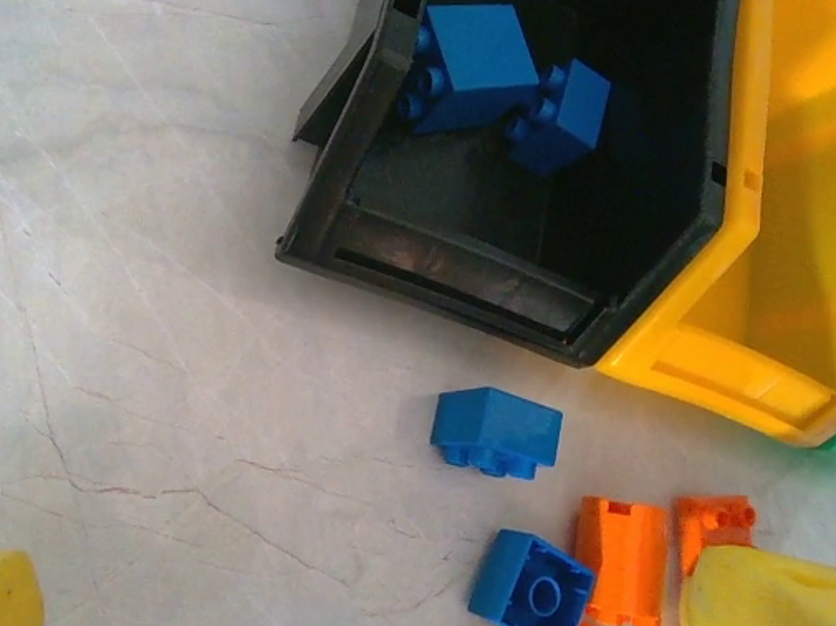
**Question:** In the camera's view, shifting the gripper which way, left or right, would narrow the sideways gap to the orange lego at (619,535)?
**Answer:** right

**Question:** In the camera image, if the gripper moves a little to the left, is it moving away from or toward the orange lego at (619,535)?
**Answer:** away from

